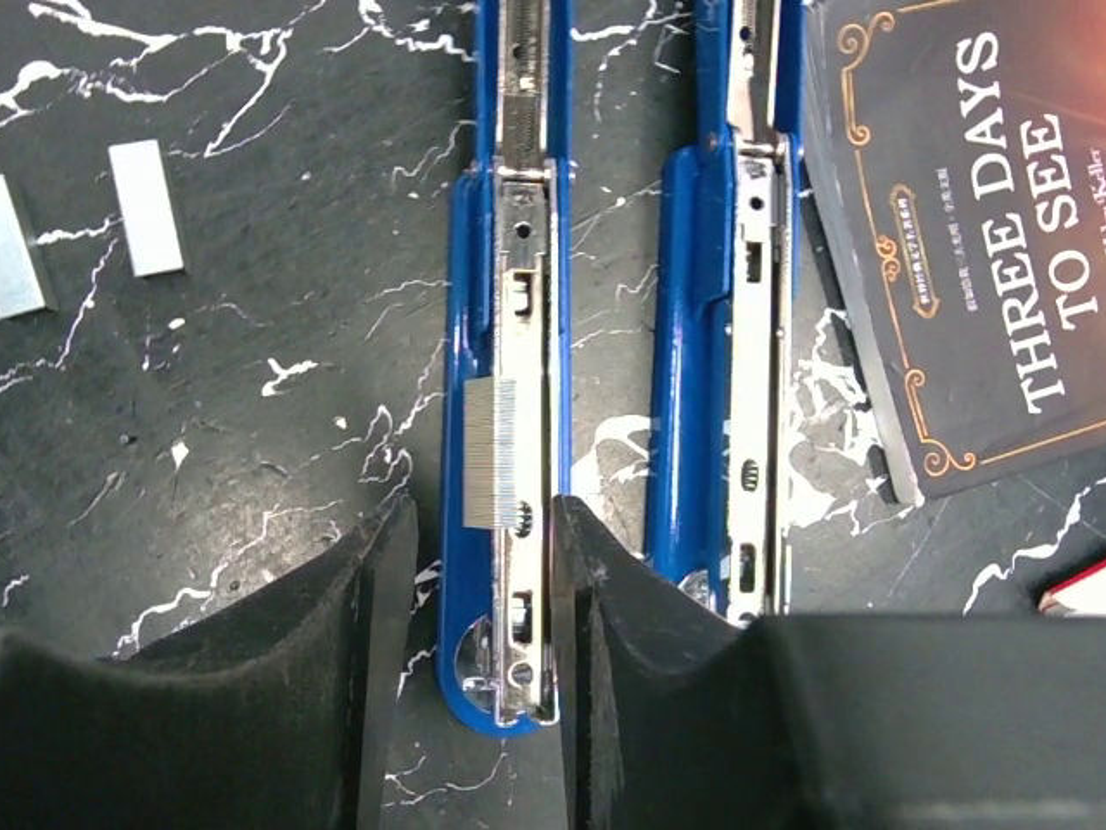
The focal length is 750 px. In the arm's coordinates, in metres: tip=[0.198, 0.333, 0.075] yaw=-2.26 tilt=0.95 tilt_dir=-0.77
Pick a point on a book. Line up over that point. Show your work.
Book: at (1027, 125)
Going straight down, the gripper lands at: (468, 505)
Error right in the picture ≈ 0.166 m
Error up in the picture ≈ 0.110 m
Picture right, in the arm's axes = (cos(yaw), sin(yaw)) = (cos(-2.26), sin(-2.26)) = (-0.636, -0.772)
Picture up, in the arm's axes = (-sin(yaw), cos(yaw)) = (0.772, -0.636)
Move = error right × picture right + error up × picture up = 0.166 × (-0.636, -0.772) + 0.110 × (0.772, -0.636) = (-0.021, -0.198) m
Target = tip + move = (0.198, 0.333) + (-0.021, -0.198) = (0.177, 0.135) m
Length of the move = √((-0.021)² + (-0.198)²) = 0.199 m
Already lined up (within 0.02 m)? 0.199 ≥ 0.02, so no
